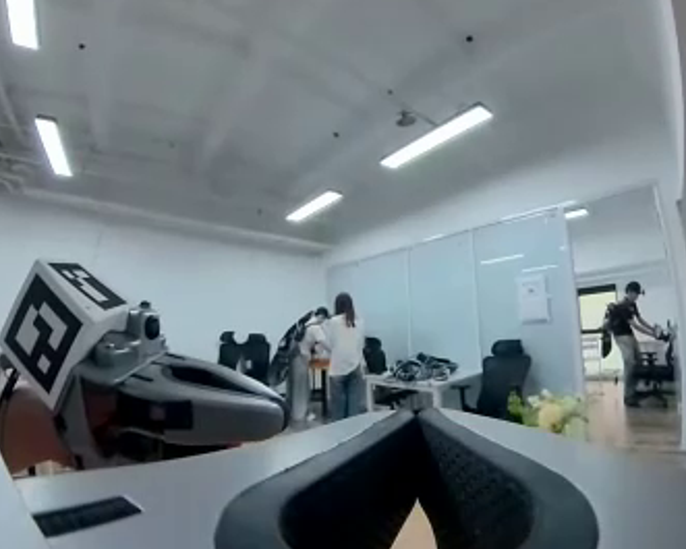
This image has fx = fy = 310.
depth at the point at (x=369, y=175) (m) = 4.55
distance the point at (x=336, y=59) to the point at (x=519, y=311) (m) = 3.05
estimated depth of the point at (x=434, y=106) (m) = 2.96
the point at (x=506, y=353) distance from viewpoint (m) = 2.83
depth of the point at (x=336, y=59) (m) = 2.53
